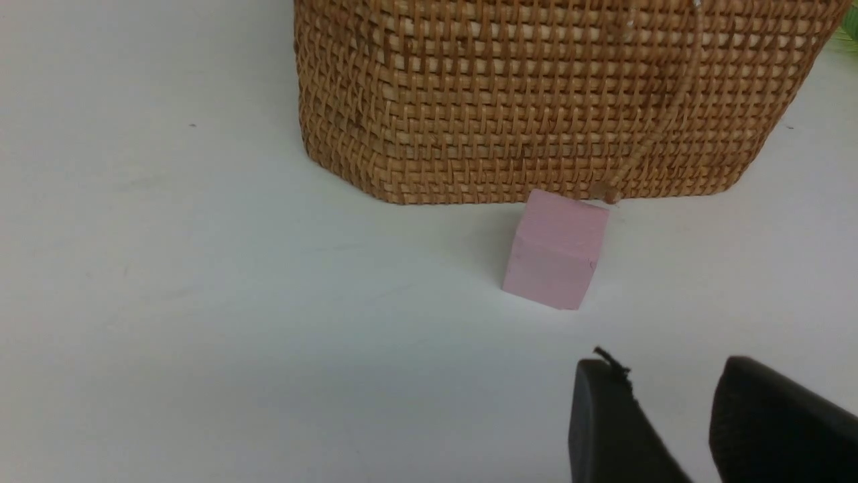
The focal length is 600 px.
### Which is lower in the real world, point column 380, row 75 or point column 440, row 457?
point column 440, row 457

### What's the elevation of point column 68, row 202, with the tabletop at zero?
0 mm

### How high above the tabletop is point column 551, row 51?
85 mm

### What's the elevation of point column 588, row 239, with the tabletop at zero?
34 mm

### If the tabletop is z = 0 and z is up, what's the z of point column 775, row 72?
76 mm

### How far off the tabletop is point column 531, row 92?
67 mm

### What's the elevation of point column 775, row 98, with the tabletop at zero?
61 mm

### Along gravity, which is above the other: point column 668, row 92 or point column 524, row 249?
point column 668, row 92

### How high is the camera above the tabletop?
203 mm

